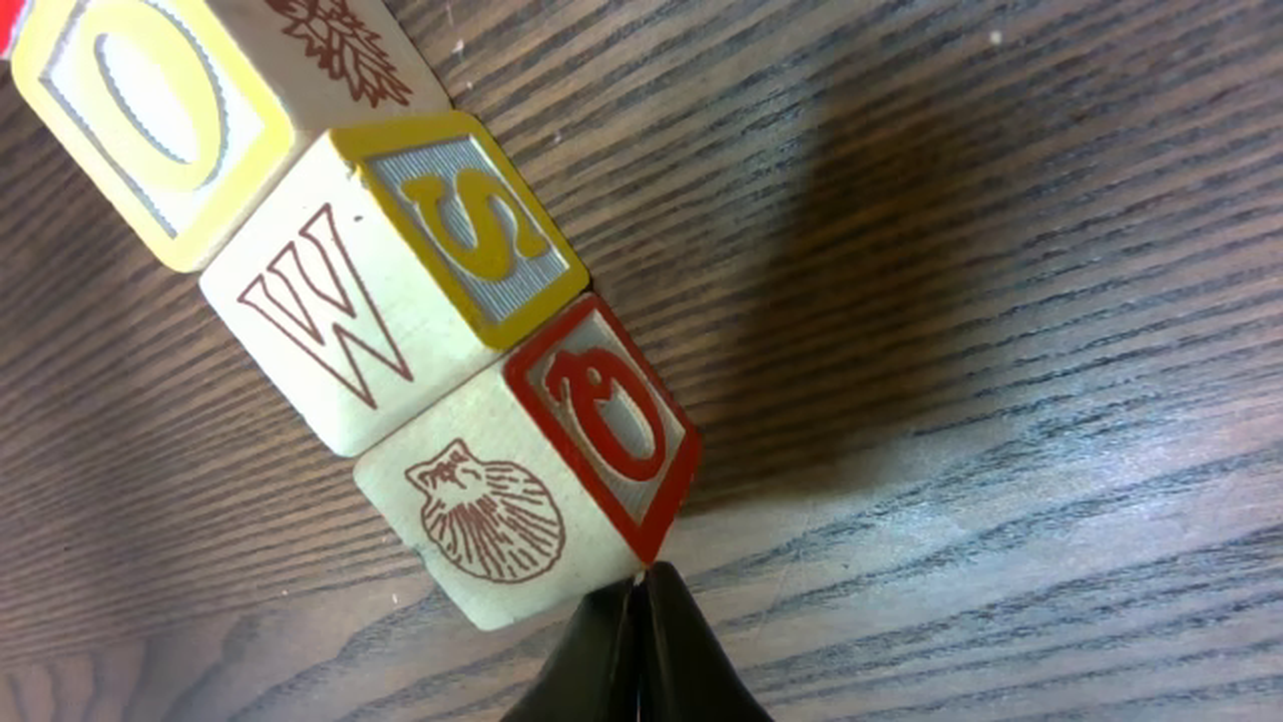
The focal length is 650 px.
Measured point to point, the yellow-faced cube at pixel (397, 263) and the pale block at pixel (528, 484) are 0.030 m apart.
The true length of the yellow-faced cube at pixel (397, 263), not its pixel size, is 0.042 m.
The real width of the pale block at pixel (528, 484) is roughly 0.041 m.
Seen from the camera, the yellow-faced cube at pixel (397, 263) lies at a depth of 0.072 m.
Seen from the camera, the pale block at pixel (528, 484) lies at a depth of 0.080 m.
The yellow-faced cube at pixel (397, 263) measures 0.030 m across.
